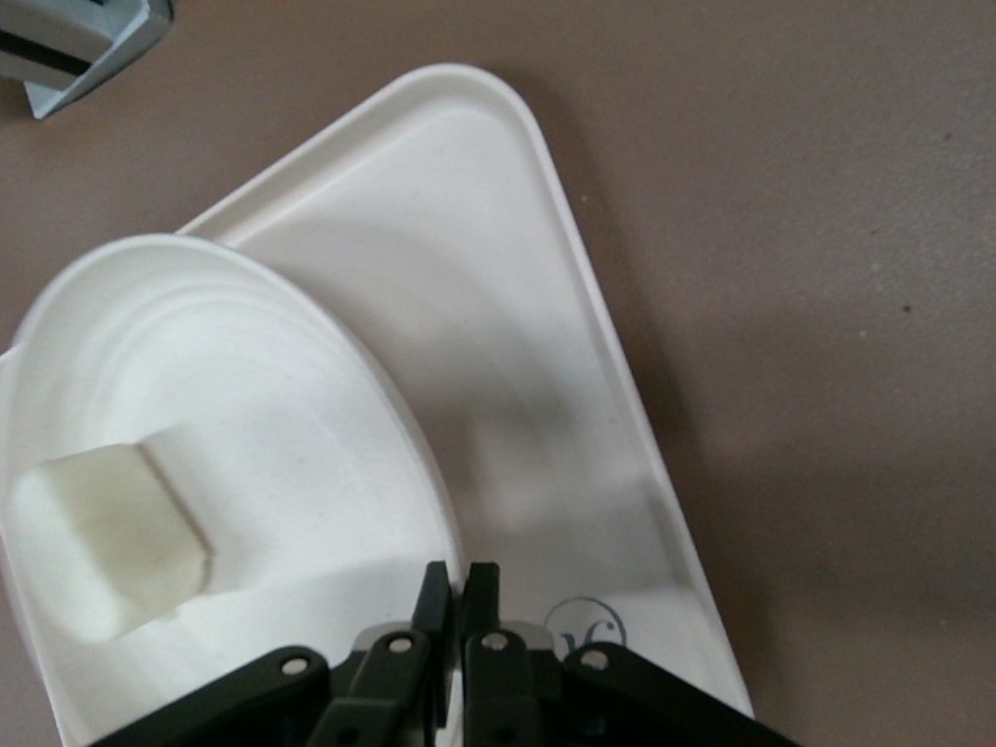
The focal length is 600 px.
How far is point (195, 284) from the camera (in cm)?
17.8
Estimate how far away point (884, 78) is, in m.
0.13
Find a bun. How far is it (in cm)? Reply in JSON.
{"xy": [111, 537], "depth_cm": 19.8}
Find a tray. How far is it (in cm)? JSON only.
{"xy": [529, 312], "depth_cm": 16.9}
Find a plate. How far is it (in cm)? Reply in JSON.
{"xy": [235, 360], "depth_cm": 18.7}
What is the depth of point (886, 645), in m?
0.14
